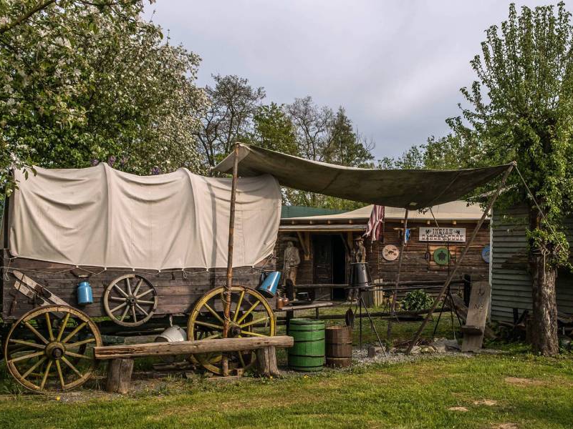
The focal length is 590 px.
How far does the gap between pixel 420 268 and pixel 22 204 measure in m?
14.7

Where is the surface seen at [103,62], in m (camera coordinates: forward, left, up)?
(14.77, 4.62, 3.84)

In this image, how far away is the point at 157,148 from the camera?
1657 cm

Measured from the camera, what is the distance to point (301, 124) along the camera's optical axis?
39122 mm

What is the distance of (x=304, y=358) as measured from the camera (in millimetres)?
8202

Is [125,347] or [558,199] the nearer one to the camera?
[125,347]

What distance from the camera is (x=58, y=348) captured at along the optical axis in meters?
7.01

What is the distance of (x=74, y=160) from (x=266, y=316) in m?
7.20

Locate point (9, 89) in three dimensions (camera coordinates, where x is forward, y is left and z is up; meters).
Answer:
(5.44, 2.58, 1.17)

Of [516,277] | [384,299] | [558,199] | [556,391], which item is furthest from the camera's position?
[384,299]

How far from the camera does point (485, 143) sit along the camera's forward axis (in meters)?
10.4

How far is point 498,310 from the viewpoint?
40.0 ft

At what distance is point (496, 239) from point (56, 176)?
8855 millimetres

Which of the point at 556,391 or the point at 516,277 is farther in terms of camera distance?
the point at 516,277

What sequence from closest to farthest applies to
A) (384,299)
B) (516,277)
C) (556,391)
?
(556,391) < (516,277) < (384,299)

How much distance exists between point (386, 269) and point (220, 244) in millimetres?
12184

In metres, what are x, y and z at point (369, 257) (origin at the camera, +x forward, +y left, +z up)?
(19.55, -2.76, -1.43)

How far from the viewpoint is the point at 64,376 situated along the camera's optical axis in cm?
771

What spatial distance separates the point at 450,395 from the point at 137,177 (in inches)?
185

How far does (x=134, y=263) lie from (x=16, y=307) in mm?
1469

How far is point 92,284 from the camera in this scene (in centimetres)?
726

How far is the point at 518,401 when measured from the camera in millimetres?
6555
